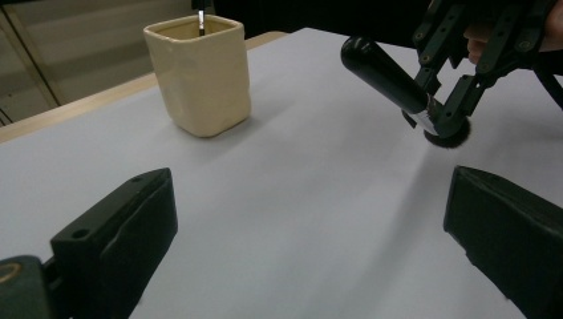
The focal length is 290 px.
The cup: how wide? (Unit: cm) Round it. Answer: 10
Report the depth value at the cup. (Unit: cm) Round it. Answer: 26
